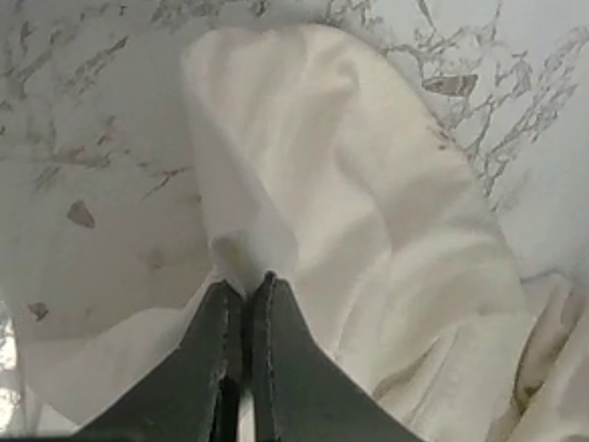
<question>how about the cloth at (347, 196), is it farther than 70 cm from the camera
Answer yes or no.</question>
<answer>no</answer>
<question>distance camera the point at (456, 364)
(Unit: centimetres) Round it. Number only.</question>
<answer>34</answer>
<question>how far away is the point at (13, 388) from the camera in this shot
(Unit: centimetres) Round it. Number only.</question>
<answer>26</answer>
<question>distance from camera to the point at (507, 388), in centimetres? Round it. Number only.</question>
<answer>36</answer>
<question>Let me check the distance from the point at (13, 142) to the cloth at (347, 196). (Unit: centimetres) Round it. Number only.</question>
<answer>11</answer>
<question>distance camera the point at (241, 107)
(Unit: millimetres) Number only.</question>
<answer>247</answer>
